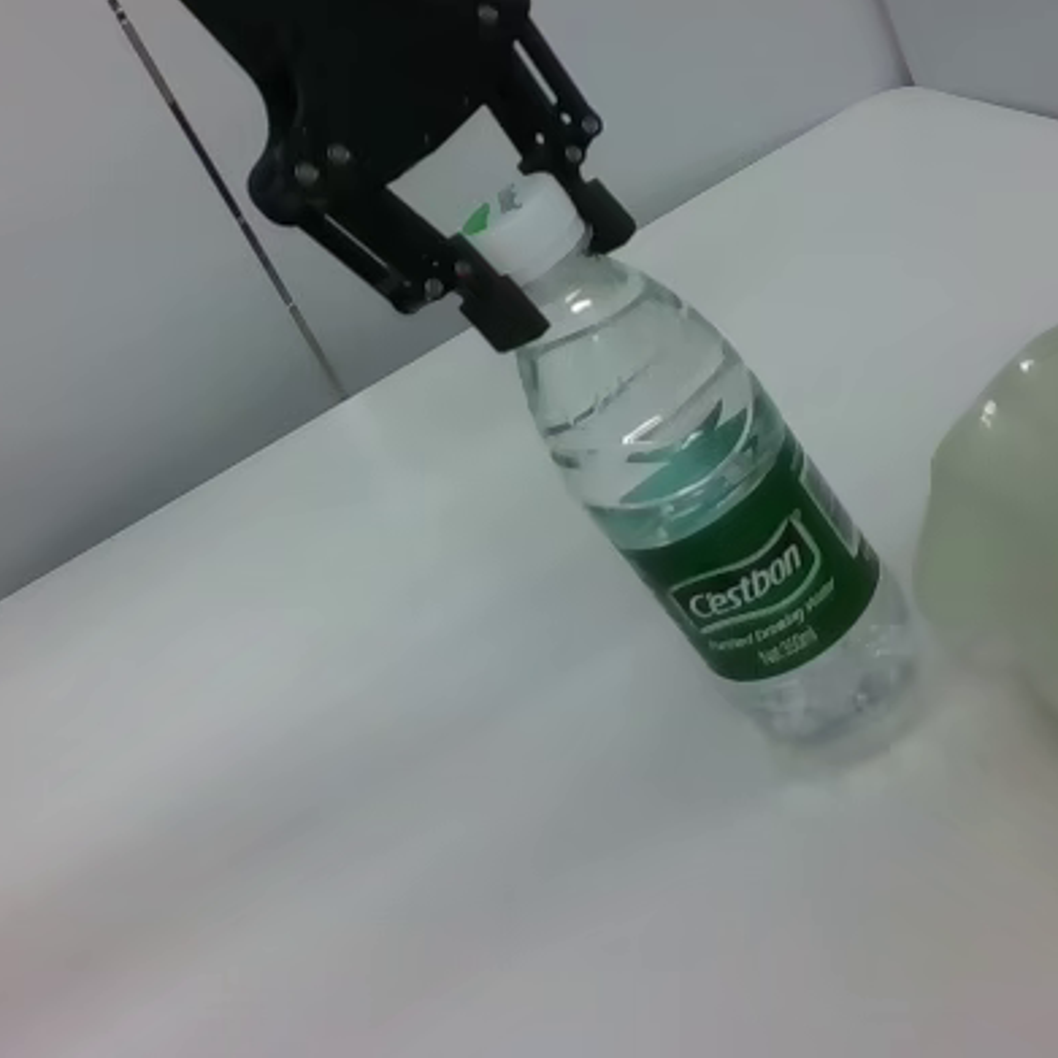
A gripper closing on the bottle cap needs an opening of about 2.5 cm.
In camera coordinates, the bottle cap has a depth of 40.8 cm.
